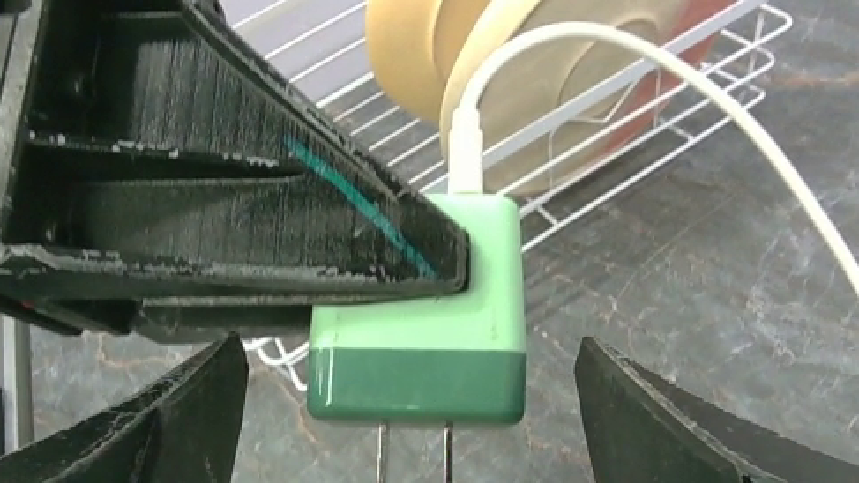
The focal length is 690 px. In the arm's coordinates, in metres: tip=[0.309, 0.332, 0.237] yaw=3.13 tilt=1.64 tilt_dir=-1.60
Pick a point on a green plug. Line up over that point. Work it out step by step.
Green plug: at (415, 362)
Going straight down, the gripper lands at: (413, 358)
Error right in the picture ≈ 0.005 m
Error up in the picture ≈ -0.013 m
Picture right, in the arm's axes = (cos(yaw), sin(yaw)) = (cos(3.13), sin(3.13)) = (-1.000, 0.012)
Picture up, in the arm's axes = (-sin(yaw), cos(yaw)) = (-0.012, -1.000)
Move = error right × picture right + error up × picture up = 0.005 × (-1.000, 0.012) + (-0.013) × (-0.012, -1.000) = (-0.005, 0.013) m
Goal = tip + move = (0.309, 0.332) + (-0.005, 0.013) = (0.304, 0.345) m
Length of the move = √((-0.005)² + 0.013²) = 0.014 m
Lined up already (within 0.02 m)? 0.014 < 0.02, so yes
